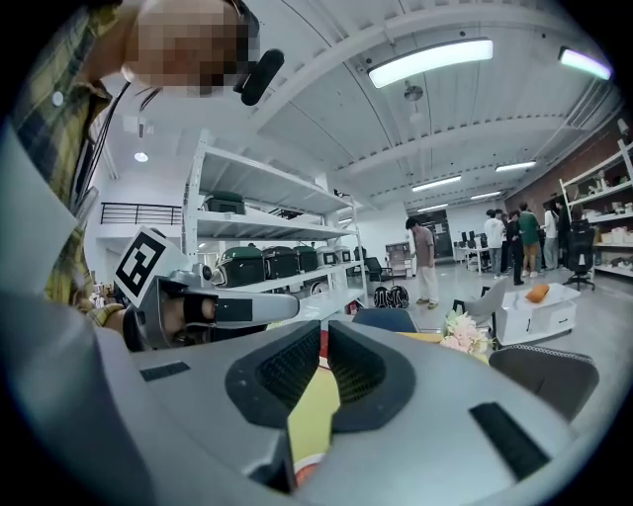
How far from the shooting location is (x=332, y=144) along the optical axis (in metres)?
2.205

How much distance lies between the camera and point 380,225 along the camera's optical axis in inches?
221.93

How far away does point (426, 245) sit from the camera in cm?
234.2

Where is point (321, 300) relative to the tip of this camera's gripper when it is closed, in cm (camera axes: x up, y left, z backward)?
(-58.5, -1.9, -167.0)

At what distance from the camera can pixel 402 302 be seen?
255.1 cm

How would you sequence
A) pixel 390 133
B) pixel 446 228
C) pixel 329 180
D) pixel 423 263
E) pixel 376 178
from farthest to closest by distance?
pixel 446 228
pixel 376 178
pixel 329 180
pixel 423 263
pixel 390 133

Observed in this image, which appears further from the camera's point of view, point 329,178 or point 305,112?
point 329,178

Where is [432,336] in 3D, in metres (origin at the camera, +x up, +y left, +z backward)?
(-0.264, -0.336, -0.351)

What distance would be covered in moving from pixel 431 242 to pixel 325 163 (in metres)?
2.480

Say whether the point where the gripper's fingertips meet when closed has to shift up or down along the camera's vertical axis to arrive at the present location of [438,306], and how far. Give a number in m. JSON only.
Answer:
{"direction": "down", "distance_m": 0.987}

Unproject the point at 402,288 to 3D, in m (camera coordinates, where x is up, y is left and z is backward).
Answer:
(-0.747, -1.545, -2.608)

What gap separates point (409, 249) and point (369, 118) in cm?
473.7

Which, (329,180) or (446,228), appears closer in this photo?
(329,180)

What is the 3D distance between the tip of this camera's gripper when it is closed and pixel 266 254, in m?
1.055

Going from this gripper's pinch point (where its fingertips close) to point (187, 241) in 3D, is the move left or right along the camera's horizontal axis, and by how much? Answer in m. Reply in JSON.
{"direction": "left", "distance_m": 0.637}

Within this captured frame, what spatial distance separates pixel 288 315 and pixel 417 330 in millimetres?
767

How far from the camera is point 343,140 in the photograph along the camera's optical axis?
2.124 meters

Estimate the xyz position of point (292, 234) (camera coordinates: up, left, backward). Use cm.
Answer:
(15.6, 31.2, -161.0)

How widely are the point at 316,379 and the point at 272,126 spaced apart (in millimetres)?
2511

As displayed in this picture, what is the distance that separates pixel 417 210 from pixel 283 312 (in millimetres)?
6564

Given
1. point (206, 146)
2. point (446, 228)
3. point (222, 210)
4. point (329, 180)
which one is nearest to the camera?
point (206, 146)

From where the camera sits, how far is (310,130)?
1845 millimetres

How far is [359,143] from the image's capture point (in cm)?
220.5

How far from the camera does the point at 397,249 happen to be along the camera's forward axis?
535.1cm

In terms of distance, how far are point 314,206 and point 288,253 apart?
3.501 ft

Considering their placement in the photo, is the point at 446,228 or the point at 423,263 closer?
the point at 423,263

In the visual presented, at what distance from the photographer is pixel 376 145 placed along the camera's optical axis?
2.262 m
